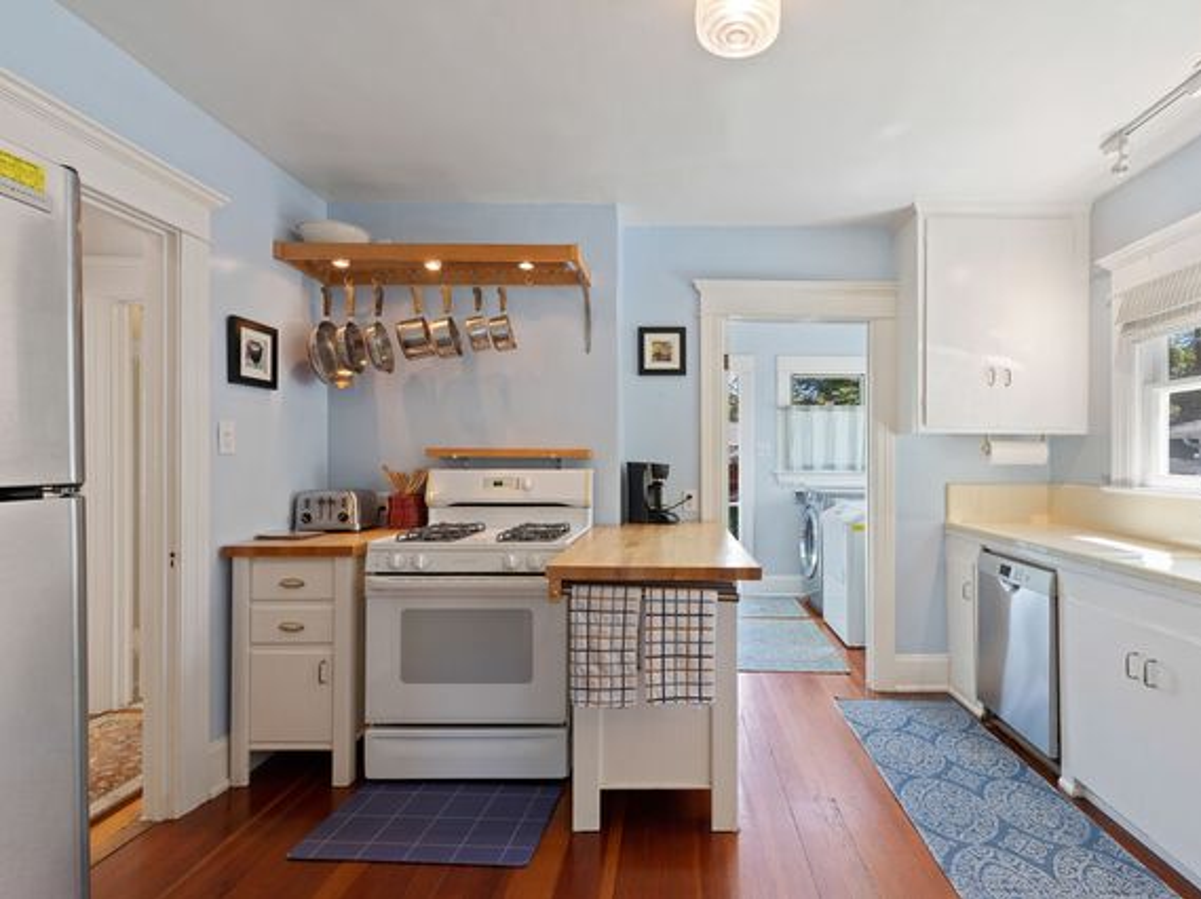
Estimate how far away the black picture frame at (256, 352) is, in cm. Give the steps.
Endpoints: (252, 320), (252, 387)
Real size: about 25.5 cm
Apparent size = 387 - 320 = 67 px
Focal length: about 640 px
Distance = focal length * real size / apparent size = 640 * 25.5 / 67 = 243.6 cm
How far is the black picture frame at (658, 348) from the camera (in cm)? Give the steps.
Endpoints: (637, 350), (686, 350)
Real size: about 25.2 cm
Apparent size = 686 - 637 = 49 px
Distance = focal length * real size / apparent size = 640 * 25.2 / 49 = 329.1 cm
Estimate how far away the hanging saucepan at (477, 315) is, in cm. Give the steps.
Endpoints: (473, 287), (481, 351)
Real size: about 28.2 cm
Apparent size = sqrt((481 - 473)^2 + (351 - 287)^2) = 64 px
Distance = focal length * real size / apparent size = 640 * 28.2 / 64 = 282.0 cm
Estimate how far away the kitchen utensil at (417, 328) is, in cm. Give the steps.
Endpoints: (410, 289), (425, 358)
Real size: about 30.9 cm
Apparent size = sqrt((425 - 410)^2 + (358 - 289)^2) = 71 px
Distance = focal length * real size / apparent size = 640 * 30.9 / 71 = 278.5 cm
